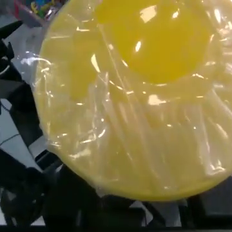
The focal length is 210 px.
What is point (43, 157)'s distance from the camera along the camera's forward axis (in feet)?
1.855

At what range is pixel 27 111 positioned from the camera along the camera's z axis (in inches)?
25.22

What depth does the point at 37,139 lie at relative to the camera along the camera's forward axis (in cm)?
59.8

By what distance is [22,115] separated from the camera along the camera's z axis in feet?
2.098

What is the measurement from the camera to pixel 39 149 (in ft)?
1.900

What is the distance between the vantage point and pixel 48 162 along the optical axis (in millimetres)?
558
